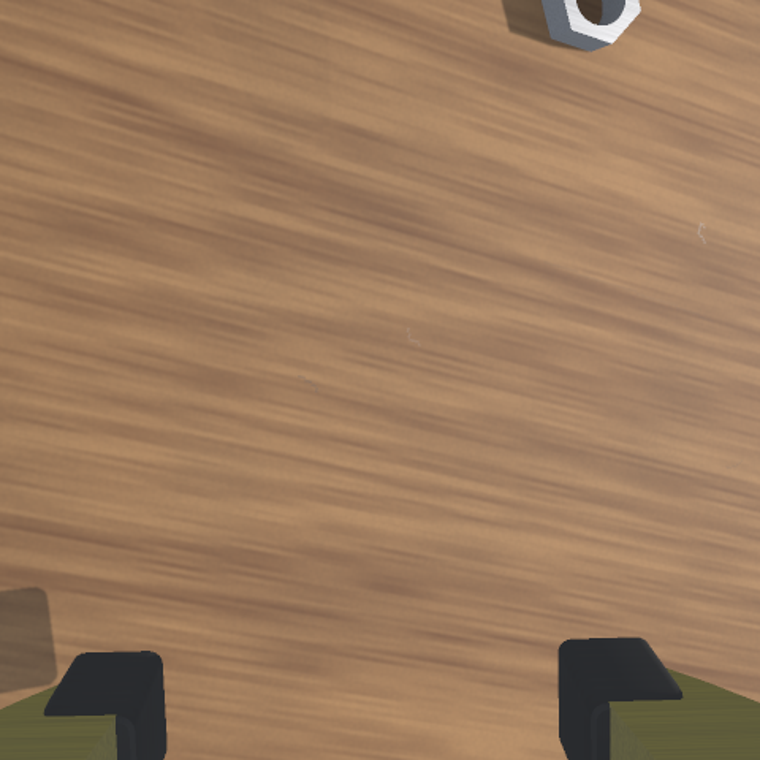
Report the nut's offset above or below the gripper's aim line in the gripper's own frame. Use cm. 8.5 cm up
Relative to the gripper, how far over to the left or right is the nut in cm? 3.5 cm right
How far apart are the jaw tips and the spot at pixel x=70, y=328 in cm? 6.8 cm
distance camera the nut
Use cm. 18.8 cm
